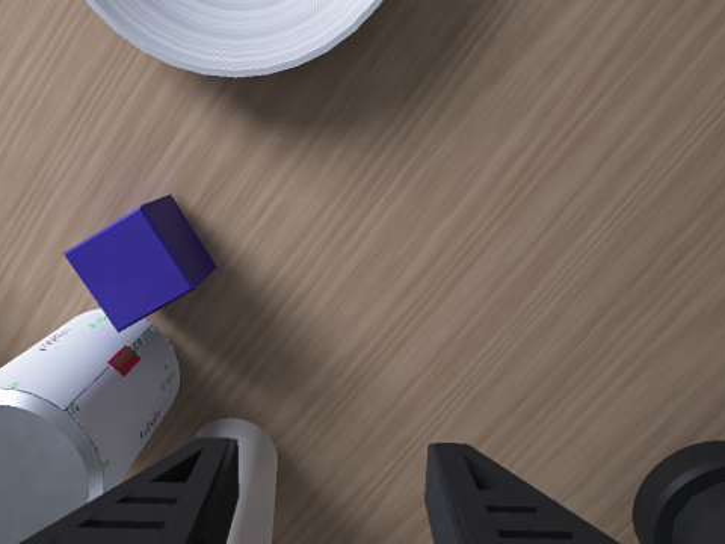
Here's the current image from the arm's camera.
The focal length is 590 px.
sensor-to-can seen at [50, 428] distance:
9 inches.
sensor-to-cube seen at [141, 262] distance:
11 inches.
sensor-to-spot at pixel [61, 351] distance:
10 inches.
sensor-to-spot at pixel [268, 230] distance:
12 inches.
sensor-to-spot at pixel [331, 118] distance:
12 inches.
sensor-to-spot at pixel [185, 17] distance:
11 inches.
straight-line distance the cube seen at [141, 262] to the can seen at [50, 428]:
3 inches.
